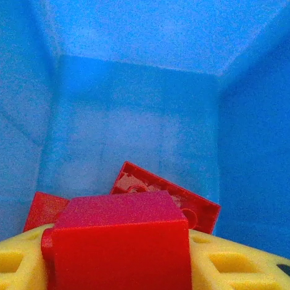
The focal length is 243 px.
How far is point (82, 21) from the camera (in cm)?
14.7
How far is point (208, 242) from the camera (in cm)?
7.5
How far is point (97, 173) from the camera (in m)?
0.168
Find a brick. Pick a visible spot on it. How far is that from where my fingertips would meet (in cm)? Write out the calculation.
Where the fingertips would meet: pixel (117, 240), depth ≈ 9.3 cm
Brick: pixel (119, 246), depth ≈ 6.7 cm
Forward = object depth - fingertip depth = 6.7 - 9.3 = -2.6 cm
Right of the fingertips ≈ 0.0 cm
Down from the fingertips ≈ -0.8 cm
Straight-line distance = √(forward² + right² + down²) = √((-2.6)² + 0.0² + (-0.8)²) = 2.7 cm
